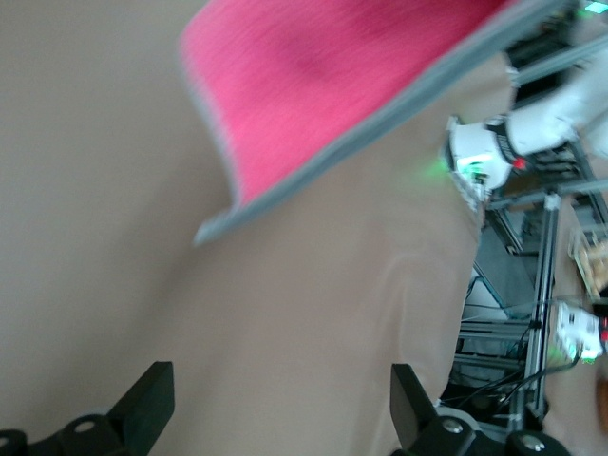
In the real scene, the spot at (365, 290) and the pink towel at pixel (324, 94) are separated by 49.7 centimetres, point to point.
The spot at (179, 150) lies at roughly 48.1 centimetres from the camera.
Depth comparison of the spot at (129, 240) and the spot at (465, 22): the farther is the spot at (129, 240).
The z-distance from the camera to the pink towel at pixel (324, 94) is 24.0 centimetres.
